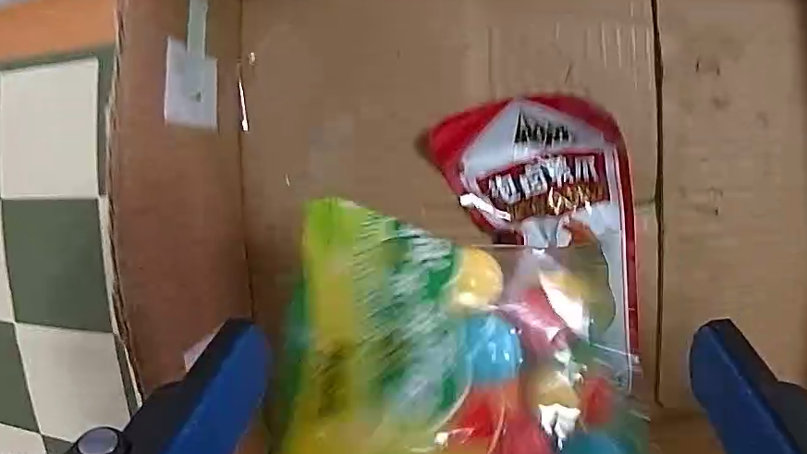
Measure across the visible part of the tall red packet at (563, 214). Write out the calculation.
Actual span ≈ 13.3 cm
Opposite edges: (500, 100), (635, 342)
Span in pixels = √((635 - 500)² + (342 - 100)²) = 277 px
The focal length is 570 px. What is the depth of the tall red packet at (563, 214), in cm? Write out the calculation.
Distance = focal length × actual span / span in pixels = 570 × 13.3 / 277 = 27.4 cm
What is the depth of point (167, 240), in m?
0.177
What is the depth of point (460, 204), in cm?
25.8
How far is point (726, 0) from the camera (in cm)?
26.7
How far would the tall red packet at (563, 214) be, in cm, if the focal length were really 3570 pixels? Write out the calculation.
Distance = focal length × actual span / span in pixels = 3570 × 13.3 / 277 = 171.4 cm
